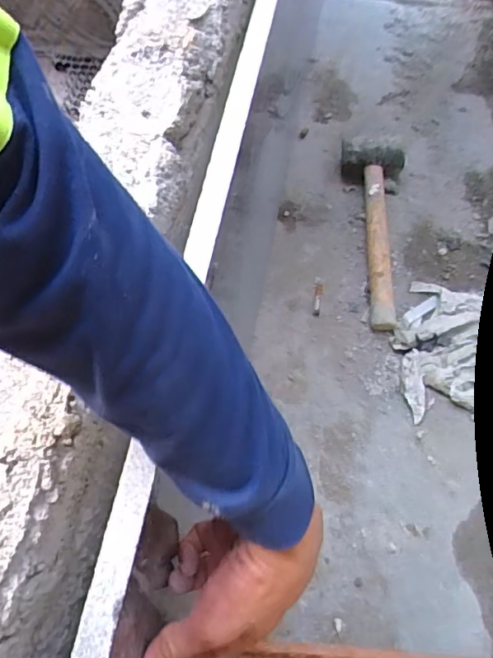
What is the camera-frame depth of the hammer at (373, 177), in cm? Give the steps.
Edges: (373, 141), (373, 330)
Physical span parallel to the image plane ≈ 28.1 cm
Span in pixels = 330 - 141 = 189 px
Focal length ≈ 510 px
Distance = focal length · physical span / span in pixels = 510 · 28.1 / 189 = 75.8 cm
